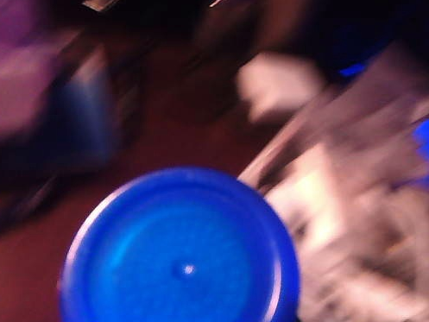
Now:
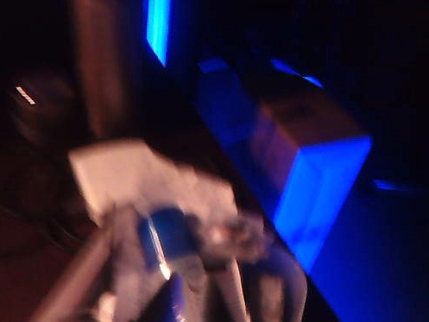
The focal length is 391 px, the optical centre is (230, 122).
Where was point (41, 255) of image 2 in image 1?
[205, 132]
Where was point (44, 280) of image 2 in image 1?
[209, 150]
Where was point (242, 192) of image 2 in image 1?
hidden
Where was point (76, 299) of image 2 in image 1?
[274, 150]
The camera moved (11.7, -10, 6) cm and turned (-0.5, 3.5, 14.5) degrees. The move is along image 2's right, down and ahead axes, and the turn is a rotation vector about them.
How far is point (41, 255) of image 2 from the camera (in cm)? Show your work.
In image 1: (205, 132)
Lens distortion: small
Without the rotation = (205, 132) rotated by (0.5, -3.5, -14.5) degrees = (184, 138)
Disparity in x = 184 − 41 = 143 px
Pixels from centre = 184 − 230 = -46 px
Depth = (focal length × move right − pixels from centre × move ahead) / disparity = (391 × 11.7 − (-46) × 6) / 143 = (4574.7 − (-276)) / 143 = 4850.7 / 143 = 33.9 cm
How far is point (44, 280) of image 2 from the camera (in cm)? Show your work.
In image 1: (209, 150)
Lens distortion: small
Without the rotation = (209, 150) rotated by (0.5, -3.5, -14.5) degrees = (193, 154)
Disparity in x = 193 − 44 = 149 px
Pixels from centre = 193 − 230 = -37 px
Depth = (focal length × move right − pixels from centre × move ahead) / disparity = (391 × 11.7 − (-37) × 6) / 149 = (4574.7 − (-222)) / 149 = 4796.7 / 149 = 32.2 cm
